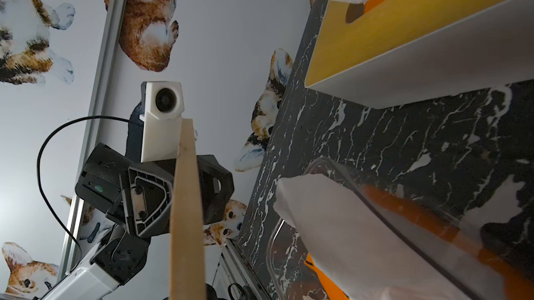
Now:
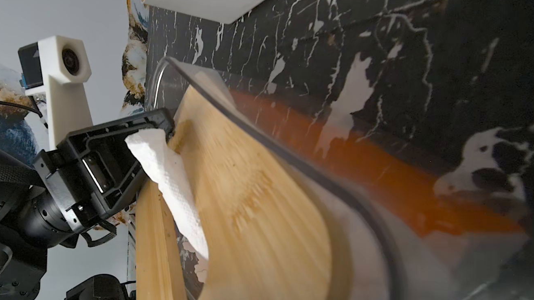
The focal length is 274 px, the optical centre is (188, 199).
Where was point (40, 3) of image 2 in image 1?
[203, 55]
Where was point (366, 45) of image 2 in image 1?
[521, 171]
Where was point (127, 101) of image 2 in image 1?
[250, 140]
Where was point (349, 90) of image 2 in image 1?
[495, 203]
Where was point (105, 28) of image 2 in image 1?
[247, 79]
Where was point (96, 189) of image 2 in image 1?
moved
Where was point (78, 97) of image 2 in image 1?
moved
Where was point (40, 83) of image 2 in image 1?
moved
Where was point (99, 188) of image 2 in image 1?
moved
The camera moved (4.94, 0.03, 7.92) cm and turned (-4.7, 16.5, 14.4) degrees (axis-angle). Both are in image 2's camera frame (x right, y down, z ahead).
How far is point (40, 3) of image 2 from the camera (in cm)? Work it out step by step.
Match in image 1: (203, 55)
Lens distortion: small, but non-square pixels can throw off triangulation
Depth ≈ 52.5 cm
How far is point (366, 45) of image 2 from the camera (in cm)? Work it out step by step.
Match in image 1: (521, 171)
Lens distortion: small, but non-square pixels can throw off triangulation
Depth ≈ 16.5 cm
